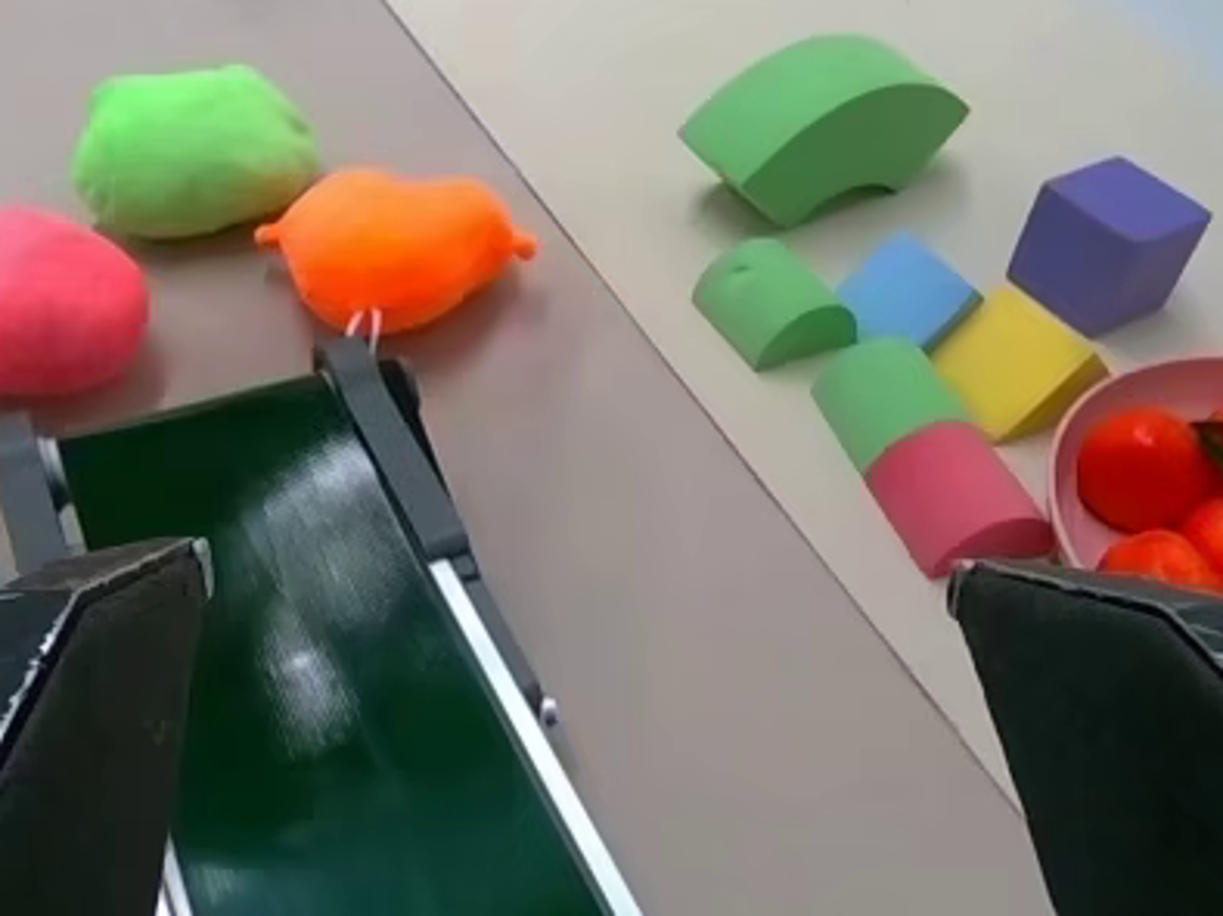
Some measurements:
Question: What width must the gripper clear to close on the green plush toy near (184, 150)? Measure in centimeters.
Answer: 9.5 cm.

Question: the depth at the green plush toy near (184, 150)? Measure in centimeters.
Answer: 47.4 cm.

